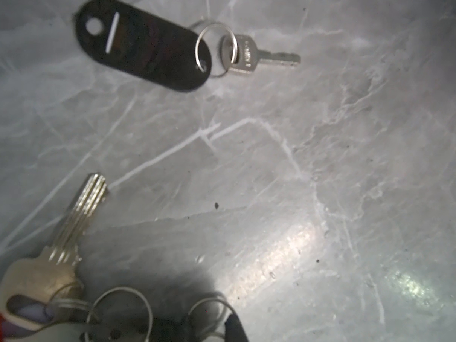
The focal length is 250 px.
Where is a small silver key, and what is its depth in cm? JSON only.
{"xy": [249, 55], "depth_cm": 10.3}
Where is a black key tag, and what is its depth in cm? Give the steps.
Pixel: (131, 40)
Edges: (130, 74), (154, 15)
Size in the image = √((154 - 130)² + (74 - 15)²) = 64 px
Physical size ≈ 2.2 cm
Depth = focal length × physical size / size in the image = 250 × 2.2 / 64 = 8.6 cm
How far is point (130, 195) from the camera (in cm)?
9.5
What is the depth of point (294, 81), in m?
0.111
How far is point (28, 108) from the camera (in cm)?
8.6
